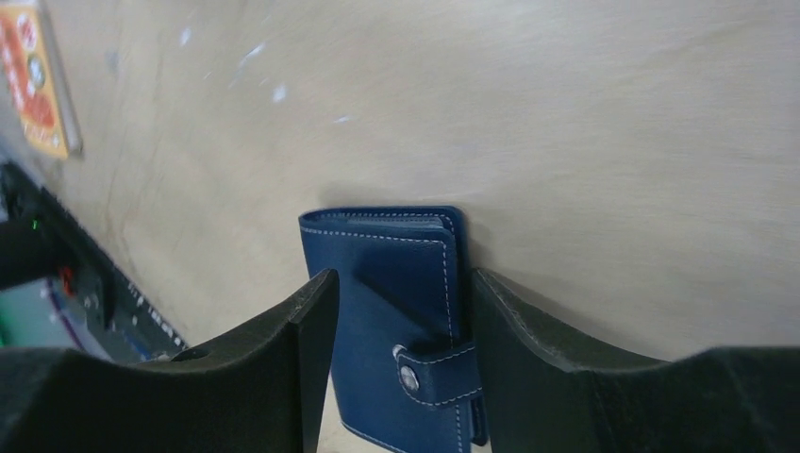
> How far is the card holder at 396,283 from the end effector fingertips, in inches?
0.3 inches.
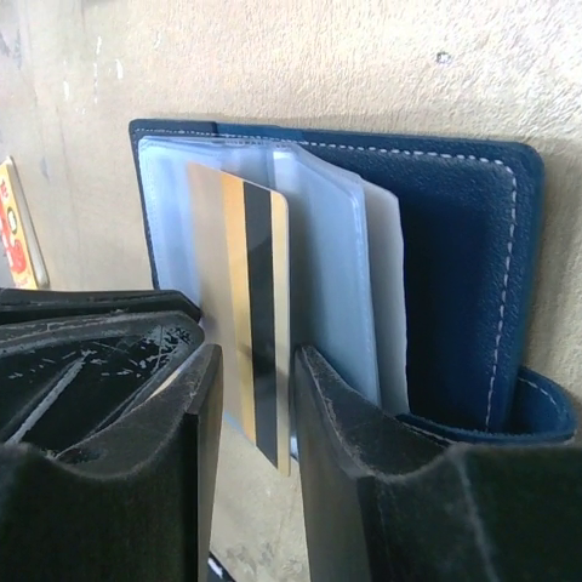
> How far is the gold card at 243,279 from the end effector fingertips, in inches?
0.8 inches.
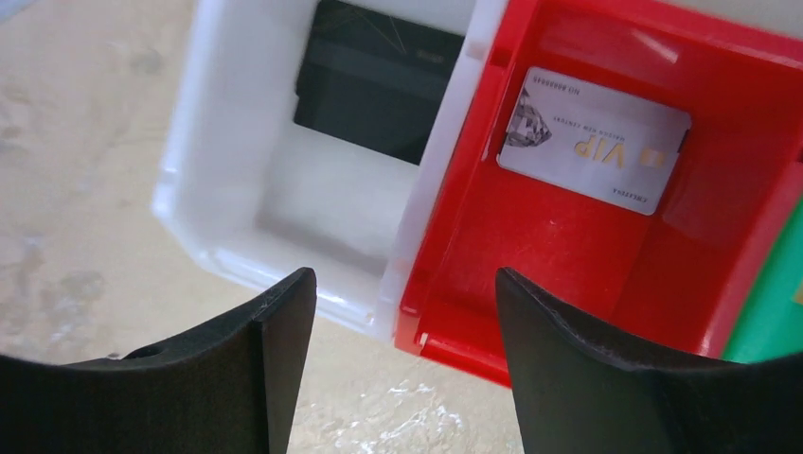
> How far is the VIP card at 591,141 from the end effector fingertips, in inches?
5.4 inches.
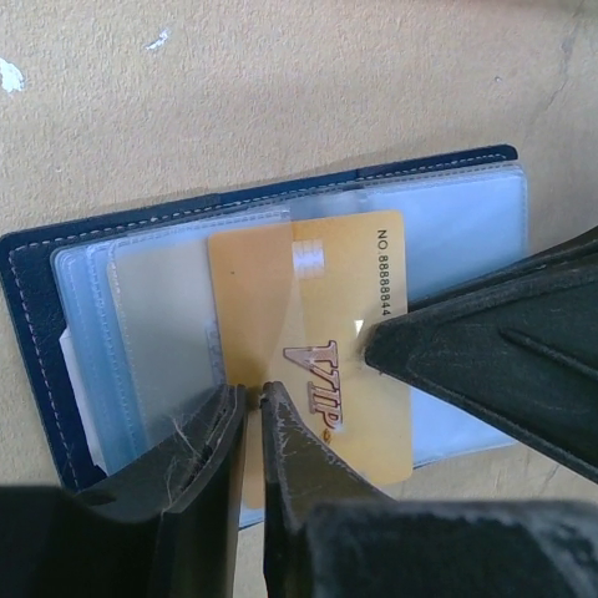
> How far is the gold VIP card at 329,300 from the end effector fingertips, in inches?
1.3 inches.
